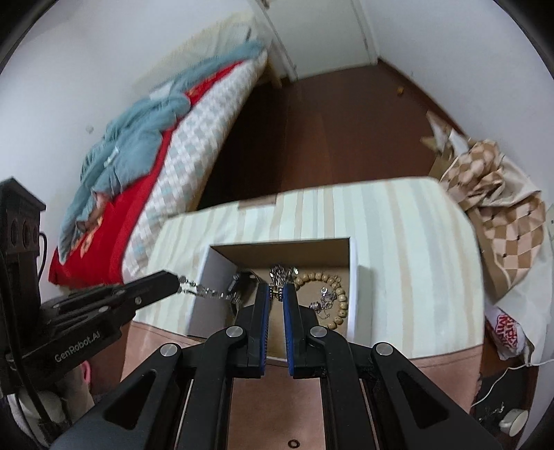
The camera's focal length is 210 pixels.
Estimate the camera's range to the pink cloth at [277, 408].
190 mm.
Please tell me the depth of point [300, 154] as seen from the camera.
1068 mm.
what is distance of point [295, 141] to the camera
1143 mm.
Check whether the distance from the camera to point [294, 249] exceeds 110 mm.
Yes.
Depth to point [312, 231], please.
293 mm.
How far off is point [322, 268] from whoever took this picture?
256 mm.
